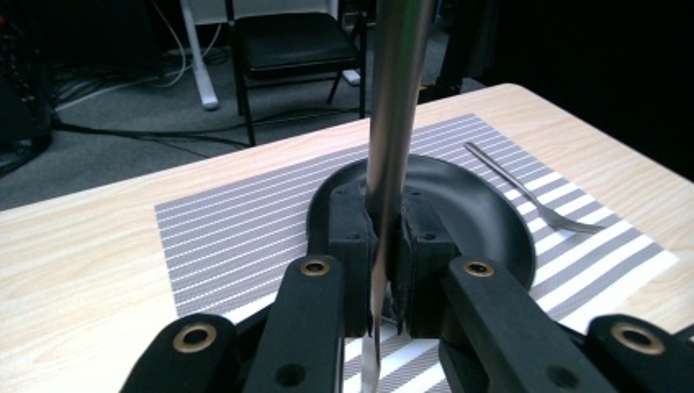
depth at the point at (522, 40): 4 feet
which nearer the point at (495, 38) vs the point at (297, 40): the point at (297, 40)
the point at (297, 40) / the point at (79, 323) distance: 4 feet
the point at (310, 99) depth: 6 feet
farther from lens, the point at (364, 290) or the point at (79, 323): the point at (79, 323)
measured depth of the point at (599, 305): 1 foot
